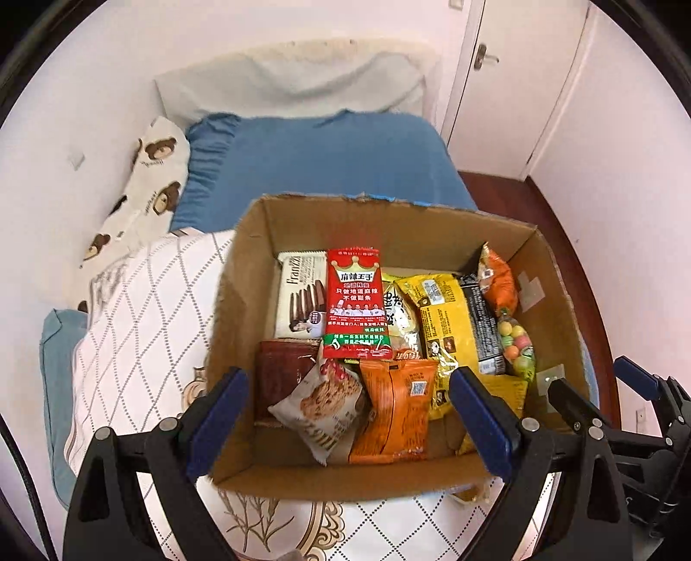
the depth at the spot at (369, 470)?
Relative to the camera, the spot at (369, 470) sits at a depth of 0.213 m.
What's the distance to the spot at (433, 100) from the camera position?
The distance between the lens and the spot at (433, 100) is 1.196 m.
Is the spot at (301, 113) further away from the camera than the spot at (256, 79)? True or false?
true
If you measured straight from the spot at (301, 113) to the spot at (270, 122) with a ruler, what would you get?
The vector from the spot at (301, 113) to the spot at (270, 122) has a length of 0.186 m.
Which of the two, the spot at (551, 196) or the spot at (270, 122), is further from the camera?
Of the pair the spot at (551, 196) and the spot at (270, 122), the one farther out is the spot at (551, 196).
